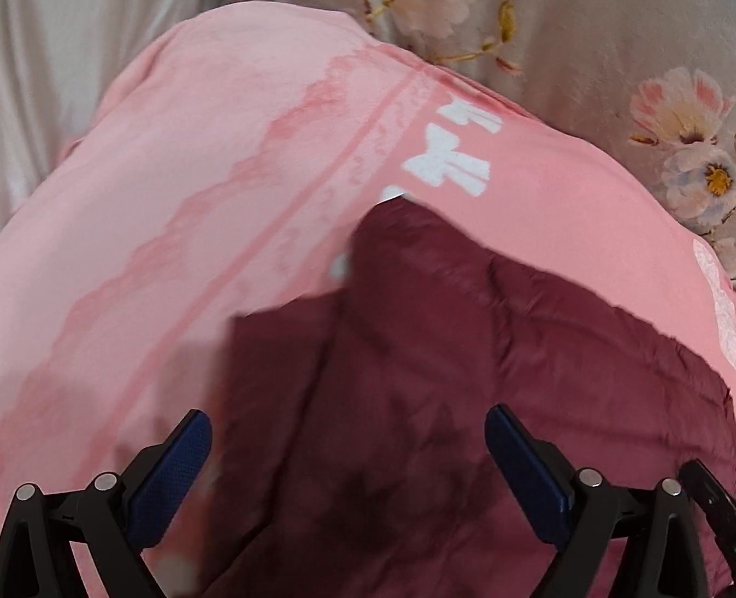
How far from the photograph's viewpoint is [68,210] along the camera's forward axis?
204 millimetres

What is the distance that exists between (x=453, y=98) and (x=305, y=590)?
540mm

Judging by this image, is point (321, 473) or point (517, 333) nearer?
point (321, 473)

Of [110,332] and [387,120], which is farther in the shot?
[387,120]

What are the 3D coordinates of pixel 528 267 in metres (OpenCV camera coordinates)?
(0.102, -0.020, 0.195)

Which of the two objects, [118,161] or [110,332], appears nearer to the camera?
[110,332]

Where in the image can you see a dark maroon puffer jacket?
(455, 366)

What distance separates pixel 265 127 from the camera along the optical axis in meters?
0.285

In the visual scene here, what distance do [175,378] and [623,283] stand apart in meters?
0.441

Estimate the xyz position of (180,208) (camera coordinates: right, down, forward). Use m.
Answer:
(-0.148, -0.074, 0.232)

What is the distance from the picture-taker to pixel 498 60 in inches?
15.24

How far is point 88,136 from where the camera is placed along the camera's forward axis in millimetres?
247

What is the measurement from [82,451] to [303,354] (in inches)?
5.78

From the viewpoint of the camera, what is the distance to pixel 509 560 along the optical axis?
0.122 metres

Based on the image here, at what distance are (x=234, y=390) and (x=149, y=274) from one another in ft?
0.374

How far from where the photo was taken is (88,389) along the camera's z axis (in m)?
0.144

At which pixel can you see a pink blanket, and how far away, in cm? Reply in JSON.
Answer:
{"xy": [155, 229], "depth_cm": 21.6}

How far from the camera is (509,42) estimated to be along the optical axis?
1.144 feet

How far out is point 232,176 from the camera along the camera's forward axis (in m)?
0.261
